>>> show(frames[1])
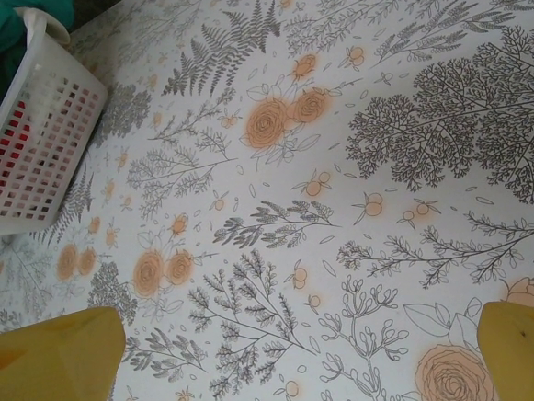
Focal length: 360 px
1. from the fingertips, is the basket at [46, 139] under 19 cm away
nope
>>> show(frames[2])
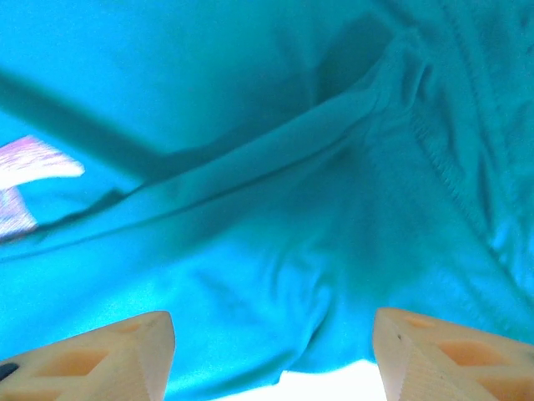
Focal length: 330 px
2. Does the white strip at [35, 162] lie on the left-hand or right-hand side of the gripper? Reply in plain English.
Left, I think.
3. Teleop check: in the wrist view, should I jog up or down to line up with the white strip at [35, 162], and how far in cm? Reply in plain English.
Should be 2.7 cm up.
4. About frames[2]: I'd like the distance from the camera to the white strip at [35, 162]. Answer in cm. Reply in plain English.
14.1 cm from the camera.
